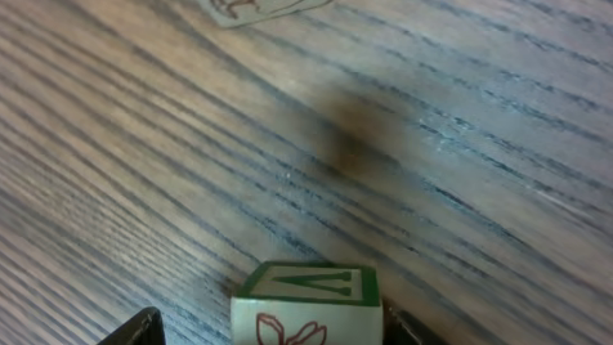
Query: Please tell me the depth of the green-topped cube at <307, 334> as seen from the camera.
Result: 0.080 m
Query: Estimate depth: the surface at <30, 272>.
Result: 0.122 m
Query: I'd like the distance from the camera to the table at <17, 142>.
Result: 0.121 m
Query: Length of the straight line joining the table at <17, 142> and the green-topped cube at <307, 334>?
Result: 0.106 m
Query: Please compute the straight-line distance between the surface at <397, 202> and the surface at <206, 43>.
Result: 0.067 m
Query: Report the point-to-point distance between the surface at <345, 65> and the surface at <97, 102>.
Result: 0.072 m
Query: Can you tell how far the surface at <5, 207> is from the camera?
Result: 0.122 m
